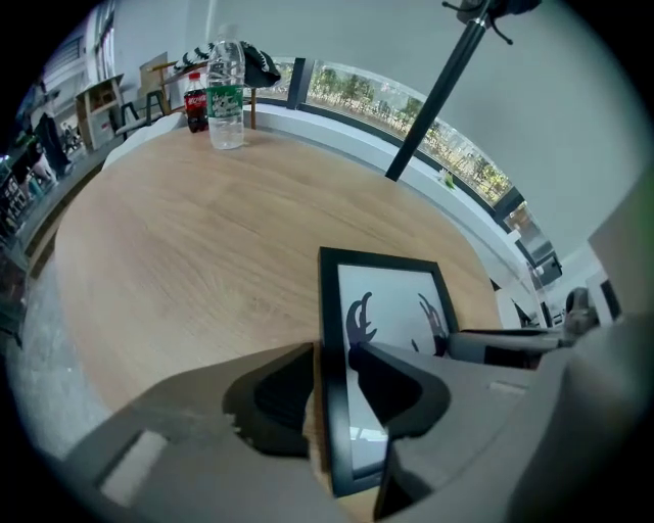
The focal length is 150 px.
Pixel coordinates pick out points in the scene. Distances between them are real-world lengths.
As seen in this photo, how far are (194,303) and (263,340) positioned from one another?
0.063m

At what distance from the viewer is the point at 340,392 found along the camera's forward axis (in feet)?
0.299

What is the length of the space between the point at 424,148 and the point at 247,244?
1.213 meters

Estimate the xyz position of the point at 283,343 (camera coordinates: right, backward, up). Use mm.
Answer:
(-33, -103, -58)

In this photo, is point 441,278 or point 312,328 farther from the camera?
point 441,278

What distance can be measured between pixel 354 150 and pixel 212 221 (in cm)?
83.1

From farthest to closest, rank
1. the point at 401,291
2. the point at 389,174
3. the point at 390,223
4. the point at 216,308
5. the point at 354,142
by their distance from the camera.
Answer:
the point at 354,142, the point at 389,174, the point at 390,223, the point at 401,291, the point at 216,308

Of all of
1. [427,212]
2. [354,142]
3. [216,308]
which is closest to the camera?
[216,308]

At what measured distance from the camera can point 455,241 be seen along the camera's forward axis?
0.808ft

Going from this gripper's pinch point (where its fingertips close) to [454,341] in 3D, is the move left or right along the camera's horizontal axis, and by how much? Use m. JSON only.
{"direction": "right", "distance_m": 0.112}

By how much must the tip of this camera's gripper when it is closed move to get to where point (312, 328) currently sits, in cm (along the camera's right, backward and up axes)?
(-2.1, -0.3, 0.4)

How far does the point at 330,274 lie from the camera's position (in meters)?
0.127

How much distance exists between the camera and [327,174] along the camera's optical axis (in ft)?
0.775

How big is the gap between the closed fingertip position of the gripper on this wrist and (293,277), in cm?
6.1

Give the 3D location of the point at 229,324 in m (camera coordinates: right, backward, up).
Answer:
(-0.074, -0.099, -0.044)

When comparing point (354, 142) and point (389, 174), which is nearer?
point (389, 174)

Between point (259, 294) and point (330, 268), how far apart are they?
0.205 feet

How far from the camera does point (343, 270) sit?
0.426 ft

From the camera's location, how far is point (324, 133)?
671mm

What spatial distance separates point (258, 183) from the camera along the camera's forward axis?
0.184m

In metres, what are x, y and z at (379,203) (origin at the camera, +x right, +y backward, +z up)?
(0.080, -0.229, 0.097)

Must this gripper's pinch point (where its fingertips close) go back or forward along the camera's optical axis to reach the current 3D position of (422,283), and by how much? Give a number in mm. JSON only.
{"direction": "forward", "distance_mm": 30}

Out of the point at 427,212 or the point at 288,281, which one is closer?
the point at 288,281

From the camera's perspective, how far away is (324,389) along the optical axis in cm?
9.1

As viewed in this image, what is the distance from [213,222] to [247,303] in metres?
0.099

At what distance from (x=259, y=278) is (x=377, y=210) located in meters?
0.185

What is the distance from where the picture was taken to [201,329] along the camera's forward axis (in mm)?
90
